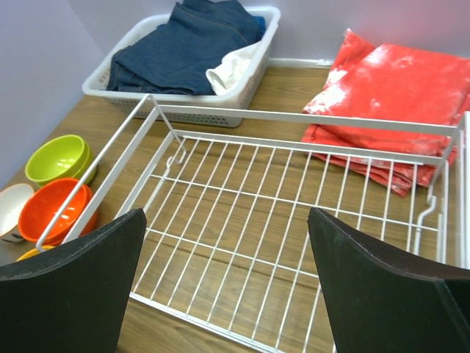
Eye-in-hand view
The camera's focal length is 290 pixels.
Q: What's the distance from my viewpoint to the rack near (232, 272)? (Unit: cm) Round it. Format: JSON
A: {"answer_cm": 38}
